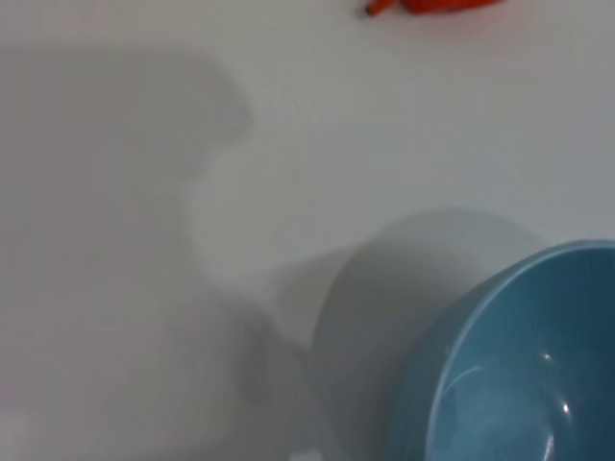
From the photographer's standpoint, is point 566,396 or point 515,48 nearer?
point 566,396

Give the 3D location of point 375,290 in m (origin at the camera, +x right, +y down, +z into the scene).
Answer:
(0.031, 0.024, 0.244)

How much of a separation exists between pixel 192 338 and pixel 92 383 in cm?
3.7

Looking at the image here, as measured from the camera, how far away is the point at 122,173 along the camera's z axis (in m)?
0.221

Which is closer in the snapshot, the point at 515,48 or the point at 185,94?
the point at 185,94

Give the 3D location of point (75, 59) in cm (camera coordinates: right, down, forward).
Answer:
(-8.5, -6.6, 22.4)

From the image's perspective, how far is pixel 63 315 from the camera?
0.672 ft

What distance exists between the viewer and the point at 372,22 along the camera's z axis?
0.270m

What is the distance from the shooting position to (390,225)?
253 millimetres

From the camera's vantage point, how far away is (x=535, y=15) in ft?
0.992

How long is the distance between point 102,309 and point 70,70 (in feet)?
0.298

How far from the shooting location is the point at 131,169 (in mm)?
222

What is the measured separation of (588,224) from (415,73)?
0.112 metres

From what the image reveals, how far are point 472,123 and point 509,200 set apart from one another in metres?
0.040

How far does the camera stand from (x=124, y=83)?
228 millimetres

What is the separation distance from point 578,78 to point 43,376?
282 millimetres

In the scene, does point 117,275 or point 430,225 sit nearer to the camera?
point 117,275

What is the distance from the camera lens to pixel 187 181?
228mm

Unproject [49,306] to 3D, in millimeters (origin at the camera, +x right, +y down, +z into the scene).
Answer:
(-87, 25, 204)

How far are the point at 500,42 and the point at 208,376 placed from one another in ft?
0.694

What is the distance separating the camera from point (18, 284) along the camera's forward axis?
20.2cm
